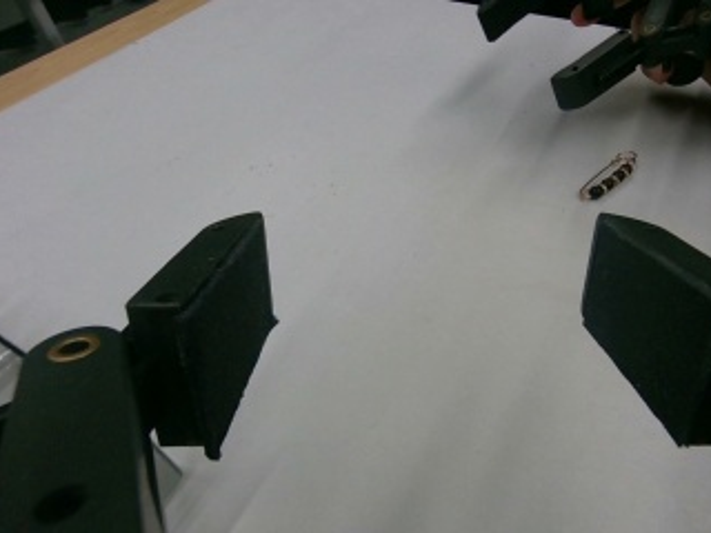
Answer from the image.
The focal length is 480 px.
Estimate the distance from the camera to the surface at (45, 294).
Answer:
The camera sees the surface at (45, 294) at a depth of 10.3 in.
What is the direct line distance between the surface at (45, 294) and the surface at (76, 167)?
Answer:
The surface at (76, 167) lies at a distance from the surface at (45, 294) of about 4.4 in.
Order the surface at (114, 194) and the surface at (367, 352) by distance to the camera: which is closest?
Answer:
Weighing the surface at (114, 194) against the surface at (367, 352) for camera distance, the nearer is the surface at (367, 352).
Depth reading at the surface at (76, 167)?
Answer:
The distance from the camera to the surface at (76, 167) comes out to 13.2 in.
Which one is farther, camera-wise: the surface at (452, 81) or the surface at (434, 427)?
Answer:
When the surface at (452, 81) and the surface at (434, 427) are compared by camera distance, the farther is the surface at (452, 81).
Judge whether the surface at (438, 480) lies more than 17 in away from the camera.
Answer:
Nope.
